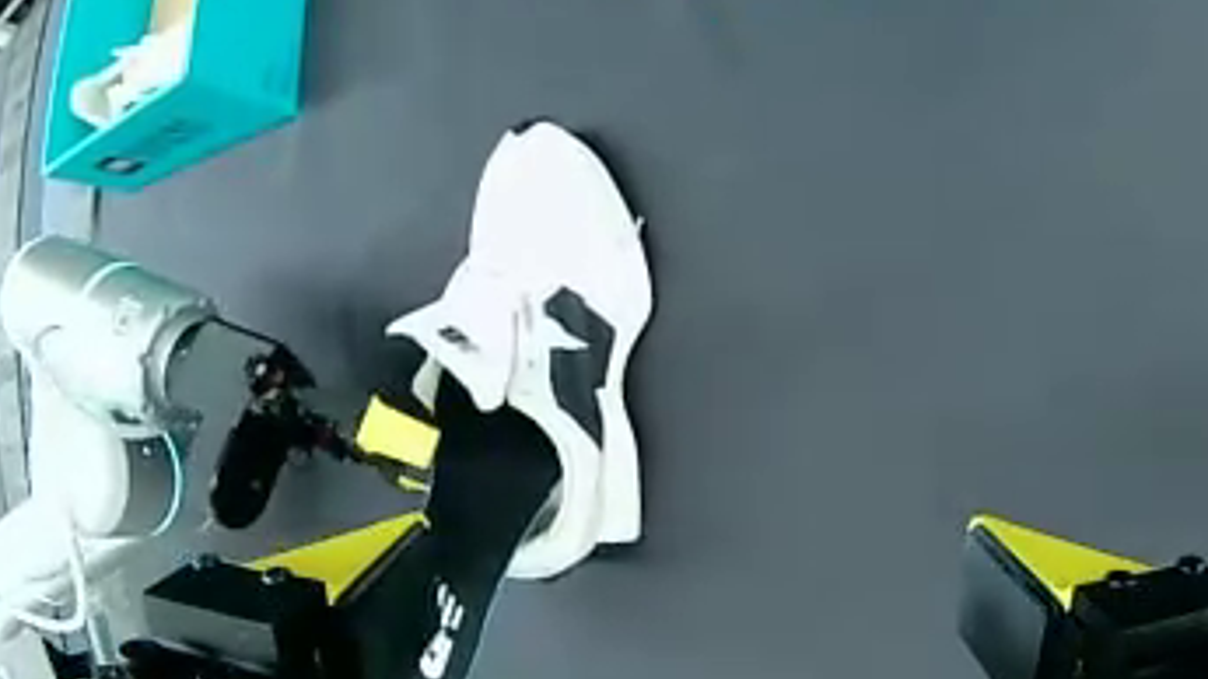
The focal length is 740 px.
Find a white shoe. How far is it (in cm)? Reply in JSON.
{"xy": [533, 327], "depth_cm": 41.4}
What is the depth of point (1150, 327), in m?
0.381
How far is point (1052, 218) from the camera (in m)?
0.406
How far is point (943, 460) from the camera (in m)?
0.415
